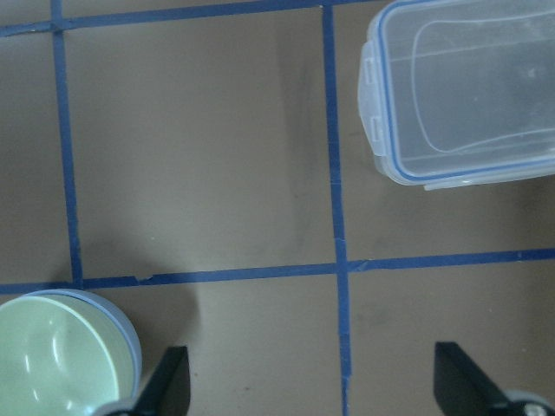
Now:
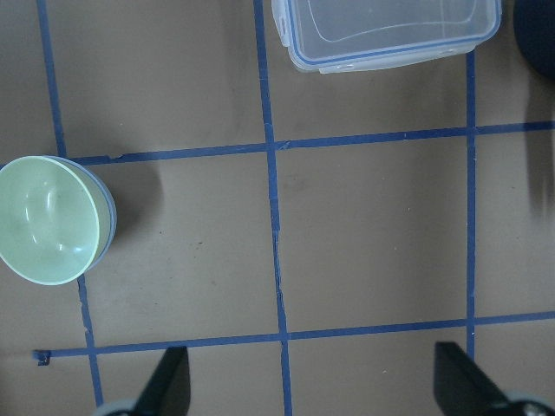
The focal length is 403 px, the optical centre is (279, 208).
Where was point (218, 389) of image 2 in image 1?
out of view
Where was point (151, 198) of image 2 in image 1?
[186, 329]
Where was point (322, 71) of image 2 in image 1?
[427, 188]
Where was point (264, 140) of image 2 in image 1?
[333, 260]
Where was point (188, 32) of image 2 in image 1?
[241, 125]
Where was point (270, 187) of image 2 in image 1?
[340, 319]
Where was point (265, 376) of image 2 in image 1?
out of view
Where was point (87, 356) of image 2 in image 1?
out of view
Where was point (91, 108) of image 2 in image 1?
[116, 217]
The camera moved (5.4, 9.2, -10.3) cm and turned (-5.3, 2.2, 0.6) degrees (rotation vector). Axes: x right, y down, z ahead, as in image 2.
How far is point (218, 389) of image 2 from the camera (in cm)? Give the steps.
Same point in image 1: out of view, so can't triangulate
Estimated depth ≈ 52.6 cm
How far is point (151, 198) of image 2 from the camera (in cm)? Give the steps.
Same point in image 1: (186, 329)
Lens distortion: small
Corrected for the turn = (186, 329) rotated by (5.3, -2.2, -0.6) degrees = (173, 291)
Parallax in y = 291 − 198 = 93 px
Pixels from centre = 291 − 208 = 83 px
Depth = (focal length × move down − pixels from centre × move ahead) / parallax = (403 × 9.2 − 83 × (-10.3)) / 93 = (3707.6 − (-854.9)) / 93 = 4562.5 / 93 = 49.1 cm
